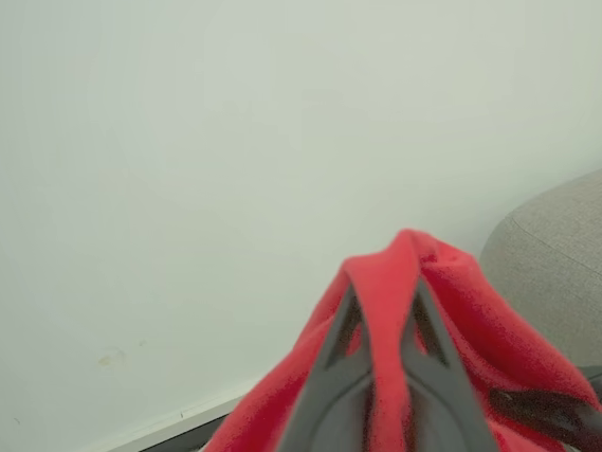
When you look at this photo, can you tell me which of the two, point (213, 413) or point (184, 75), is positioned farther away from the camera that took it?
Point (213, 413)
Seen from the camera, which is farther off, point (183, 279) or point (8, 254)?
Point (183, 279)
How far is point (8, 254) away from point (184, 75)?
242 mm
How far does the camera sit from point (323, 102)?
594 mm
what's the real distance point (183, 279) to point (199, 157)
146 mm
